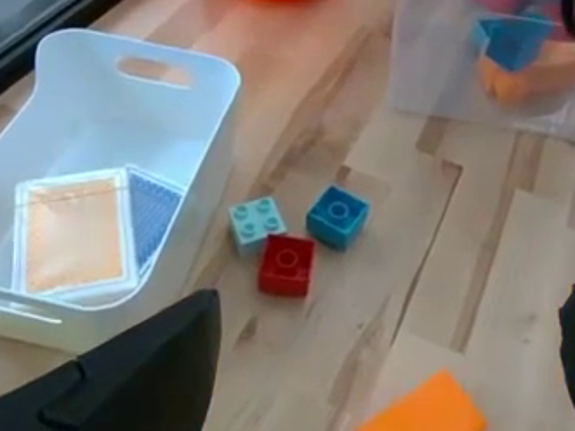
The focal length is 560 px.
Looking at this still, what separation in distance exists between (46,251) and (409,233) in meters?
0.233

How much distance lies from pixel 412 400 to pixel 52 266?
21.0 cm

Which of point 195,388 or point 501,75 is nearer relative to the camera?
point 195,388

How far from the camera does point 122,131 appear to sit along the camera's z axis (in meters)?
0.439

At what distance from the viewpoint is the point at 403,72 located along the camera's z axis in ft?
1.452

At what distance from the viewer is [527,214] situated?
1.350 feet

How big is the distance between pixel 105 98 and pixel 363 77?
0.219 metres

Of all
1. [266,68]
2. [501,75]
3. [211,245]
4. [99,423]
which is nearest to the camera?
[99,423]

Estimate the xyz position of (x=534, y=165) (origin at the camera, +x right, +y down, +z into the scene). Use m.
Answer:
(0.201, -0.040, 0.442)

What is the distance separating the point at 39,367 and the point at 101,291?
0.064 meters

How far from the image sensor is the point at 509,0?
14.37 inches

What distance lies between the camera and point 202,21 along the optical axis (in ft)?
1.773

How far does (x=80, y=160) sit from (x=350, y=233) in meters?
0.205

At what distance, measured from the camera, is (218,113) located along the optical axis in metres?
0.404

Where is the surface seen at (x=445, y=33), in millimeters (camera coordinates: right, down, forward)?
(116, -133, 403)

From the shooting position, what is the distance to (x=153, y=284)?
29.9 cm

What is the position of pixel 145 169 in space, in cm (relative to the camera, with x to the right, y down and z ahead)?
(-10.2, -3.3, 41.8)

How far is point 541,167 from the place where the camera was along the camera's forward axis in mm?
442

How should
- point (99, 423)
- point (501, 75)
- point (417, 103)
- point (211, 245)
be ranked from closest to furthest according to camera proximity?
point (99, 423), point (211, 245), point (501, 75), point (417, 103)

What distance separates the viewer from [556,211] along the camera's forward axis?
1.361 ft

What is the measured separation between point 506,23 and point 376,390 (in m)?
0.264

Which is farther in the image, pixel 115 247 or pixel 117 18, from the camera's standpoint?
pixel 117 18

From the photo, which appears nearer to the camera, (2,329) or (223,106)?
(2,329)
